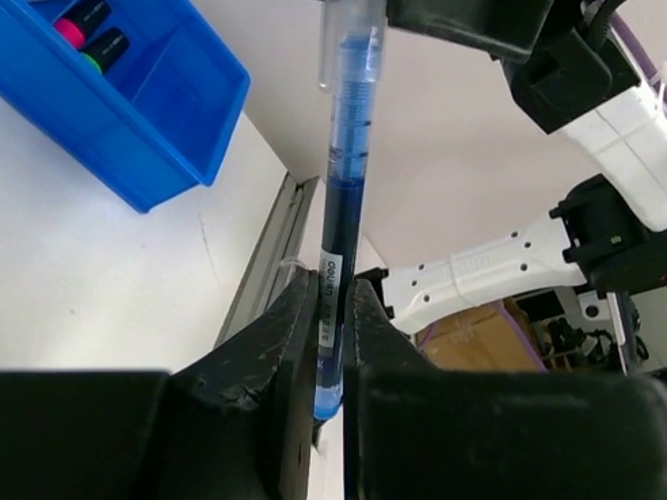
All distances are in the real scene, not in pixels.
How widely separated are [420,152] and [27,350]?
0.581 m

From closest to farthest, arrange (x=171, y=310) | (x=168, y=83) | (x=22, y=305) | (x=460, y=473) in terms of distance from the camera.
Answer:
(x=460, y=473) < (x=22, y=305) < (x=171, y=310) < (x=168, y=83)

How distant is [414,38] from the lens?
0.685 meters

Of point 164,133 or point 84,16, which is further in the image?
point 164,133

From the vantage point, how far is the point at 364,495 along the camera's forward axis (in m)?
0.031

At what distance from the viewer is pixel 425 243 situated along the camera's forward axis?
91.0 cm

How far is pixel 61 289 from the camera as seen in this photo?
1.382 feet

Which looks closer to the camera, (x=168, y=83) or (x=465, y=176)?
(x=168, y=83)

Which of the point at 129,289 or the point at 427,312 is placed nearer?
the point at 129,289

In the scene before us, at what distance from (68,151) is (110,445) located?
49.3 centimetres

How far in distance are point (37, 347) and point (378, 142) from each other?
0.546 meters

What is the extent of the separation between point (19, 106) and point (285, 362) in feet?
1.468

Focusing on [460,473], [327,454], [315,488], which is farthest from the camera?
[315,488]

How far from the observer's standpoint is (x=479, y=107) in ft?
2.403

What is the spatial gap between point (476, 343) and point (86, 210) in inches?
26.49

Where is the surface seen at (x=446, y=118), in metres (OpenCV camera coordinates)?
(0.163, -0.189, 0.752)

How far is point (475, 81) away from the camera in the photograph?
70.9 centimetres

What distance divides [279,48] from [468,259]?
40.9 cm

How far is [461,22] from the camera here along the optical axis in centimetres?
11.8

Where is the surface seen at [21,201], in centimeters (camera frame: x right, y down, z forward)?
(-24.1, -3.8, 41.6)

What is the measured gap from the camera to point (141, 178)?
481 mm

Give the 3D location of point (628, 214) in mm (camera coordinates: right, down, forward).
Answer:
(250, -30, 439)

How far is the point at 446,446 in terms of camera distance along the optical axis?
3.1 centimetres
